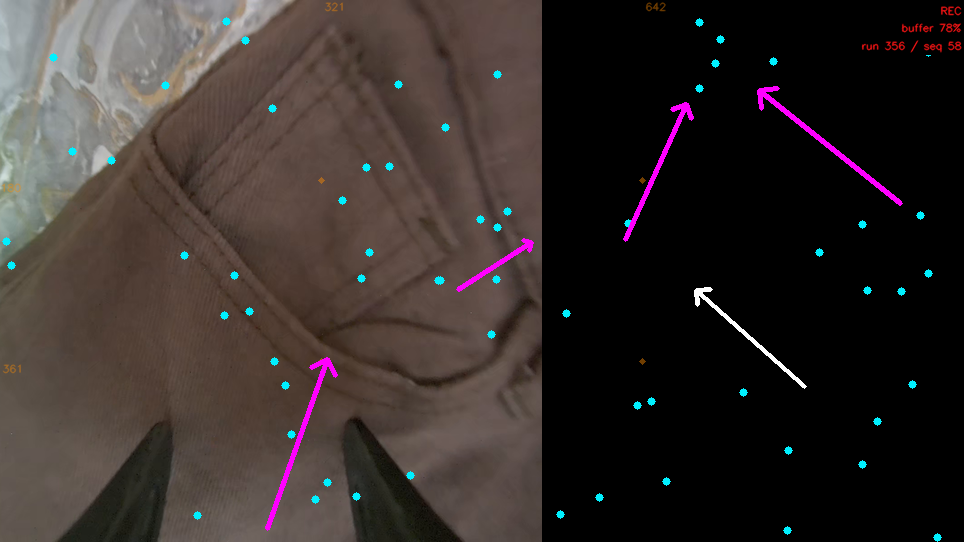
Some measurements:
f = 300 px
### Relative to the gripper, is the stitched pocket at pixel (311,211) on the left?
No

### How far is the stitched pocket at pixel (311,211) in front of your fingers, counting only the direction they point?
Approx. 23mm.

